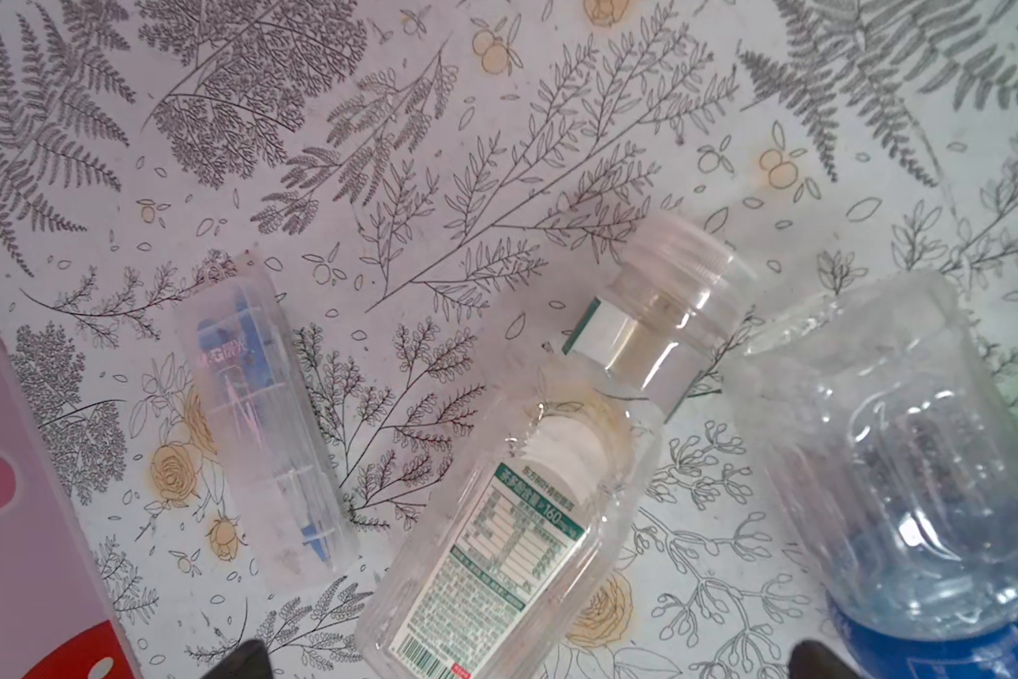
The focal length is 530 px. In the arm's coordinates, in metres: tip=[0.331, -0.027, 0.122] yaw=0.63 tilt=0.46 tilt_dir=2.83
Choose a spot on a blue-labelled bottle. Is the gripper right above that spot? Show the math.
Blue-labelled bottle: at (981, 617)
Going straight down, the gripper lands at: (587, 544)
Gap right in the image ≈ 0.092 m
Gap up in the image ≈ -0.006 m
Image right, in the arm's axes = (cos(yaw), sin(yaw)) = (cos(0.63), sin(0.63)) = (0.808, 0.589)
Image up, in the arm's axes = (-sin(yaw), cos(yaw)) = (-0.589, 0.808)
Move = gap right × image right + gap up × image up = 0.092 × (0.808, 0.589) + (-0.006) × (-0.589, 0.808) = (0.078, 0.049) m
Target = tip + move = (0.331, -0.027) + (0.078, 0.049) = (0.409, 0.022) m
Distance to move = √(0.078² + 0.049²) = 0.092 m
Lined up (within 0.02 m)? 0.092 ≥ 0.02, so no
